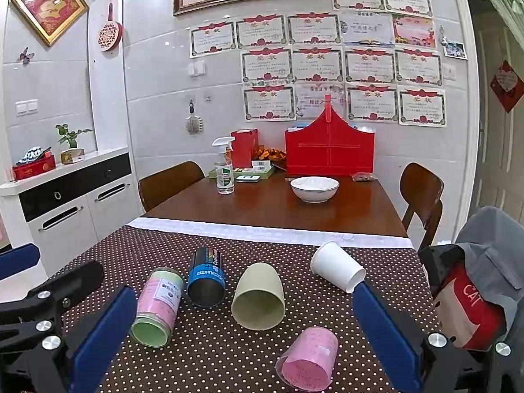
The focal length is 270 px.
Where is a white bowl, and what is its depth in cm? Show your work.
Pixel: (309, 193)
Opposite edges: (293, 189), (337, 189)
Size in the image = 337 − 293 = 44 px
Real size ≈ 14.7 cm
Distance from the camera = focal length × real size ÷ size in the image = 270 × 14.7 ÷ 44 = 90.2 cm
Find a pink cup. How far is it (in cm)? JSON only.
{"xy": [305, 367], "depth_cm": 26.8}
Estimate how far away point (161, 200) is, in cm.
110.3
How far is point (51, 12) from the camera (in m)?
1.099
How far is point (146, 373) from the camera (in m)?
0.311
